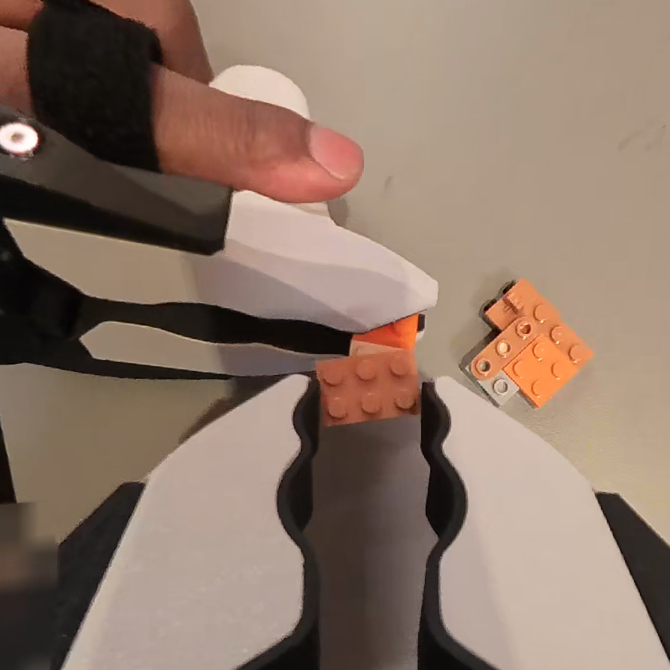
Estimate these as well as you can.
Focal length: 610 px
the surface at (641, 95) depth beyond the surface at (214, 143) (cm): 7
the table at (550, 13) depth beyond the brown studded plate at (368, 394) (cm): 7
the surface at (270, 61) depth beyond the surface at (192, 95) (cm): 9
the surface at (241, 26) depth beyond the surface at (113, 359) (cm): 5
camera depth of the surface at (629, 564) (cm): 8
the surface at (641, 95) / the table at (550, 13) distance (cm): 4
